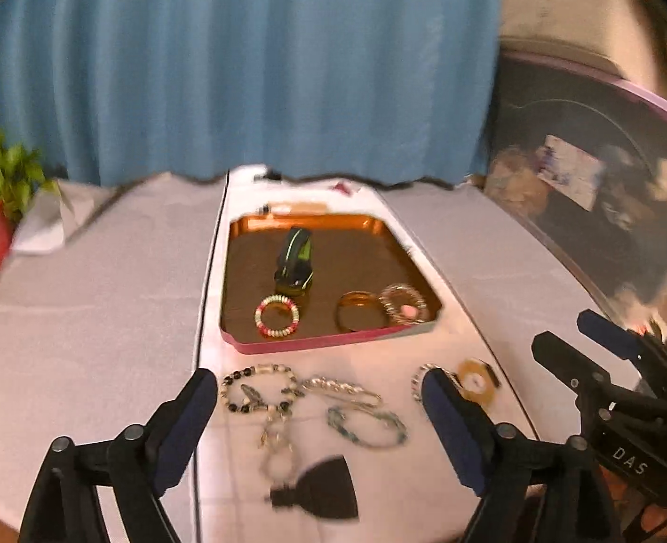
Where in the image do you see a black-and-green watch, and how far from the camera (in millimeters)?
(295, 260), 314 millimeters

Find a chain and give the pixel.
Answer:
(342, 392)

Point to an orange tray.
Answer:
(316,341)

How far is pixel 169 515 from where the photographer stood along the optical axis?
129 millimetres

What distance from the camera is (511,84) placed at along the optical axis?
0.51 m

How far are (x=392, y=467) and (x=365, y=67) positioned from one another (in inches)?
24.20

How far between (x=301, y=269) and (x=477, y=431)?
294 mm

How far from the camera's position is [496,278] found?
0.41 metres

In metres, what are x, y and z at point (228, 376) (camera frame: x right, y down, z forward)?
(-0.094, 0.093, 0.234)

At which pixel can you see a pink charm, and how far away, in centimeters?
(412, 313), 32.1 centimeters

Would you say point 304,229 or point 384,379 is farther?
point 304,229

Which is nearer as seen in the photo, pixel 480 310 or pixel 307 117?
pixel 480 310

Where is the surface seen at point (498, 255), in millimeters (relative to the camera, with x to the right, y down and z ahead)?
(302, -33, 467)

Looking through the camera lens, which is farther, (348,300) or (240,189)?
(240,189)

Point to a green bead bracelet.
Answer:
(365,427)

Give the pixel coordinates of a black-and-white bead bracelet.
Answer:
(257,389)

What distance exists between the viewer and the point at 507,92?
0.53m

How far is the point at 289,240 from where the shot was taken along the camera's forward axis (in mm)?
316

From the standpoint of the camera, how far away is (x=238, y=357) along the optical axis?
0.845 ft

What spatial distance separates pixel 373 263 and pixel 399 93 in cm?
35.4

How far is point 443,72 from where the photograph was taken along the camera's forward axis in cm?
49.4

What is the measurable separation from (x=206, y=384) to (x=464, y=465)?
3.62 inches

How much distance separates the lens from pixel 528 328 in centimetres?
32.9
